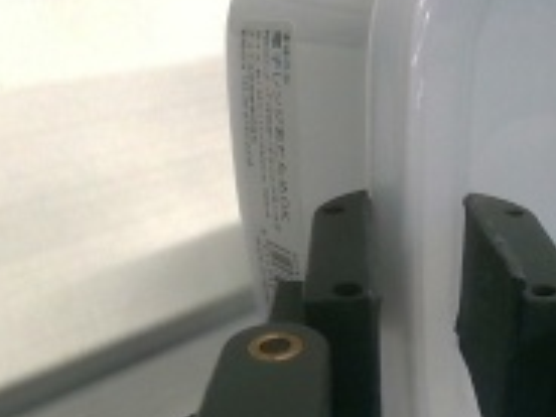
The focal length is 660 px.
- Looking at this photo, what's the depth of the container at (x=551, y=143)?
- It's roughly 142 mm from the lens.
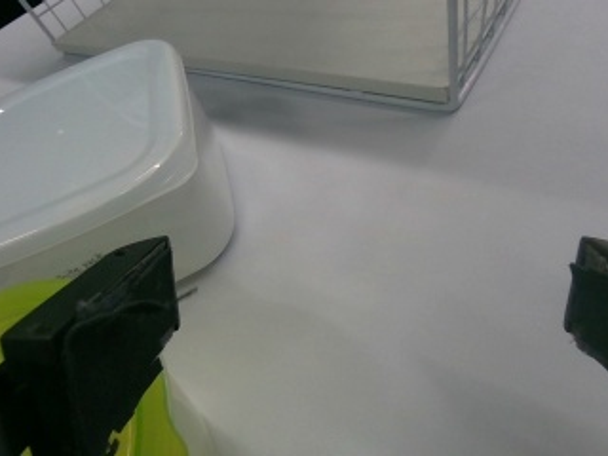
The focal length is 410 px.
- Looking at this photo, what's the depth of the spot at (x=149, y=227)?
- It's roughly 165 mm from the lens.
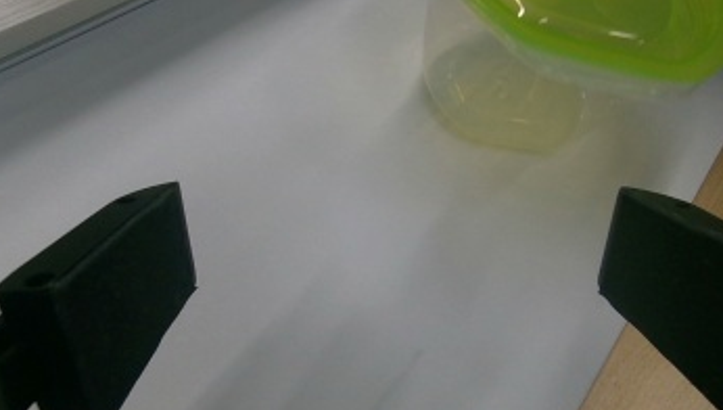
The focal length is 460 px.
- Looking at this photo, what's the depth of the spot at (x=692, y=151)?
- It's roughly 197 mm from the lens.
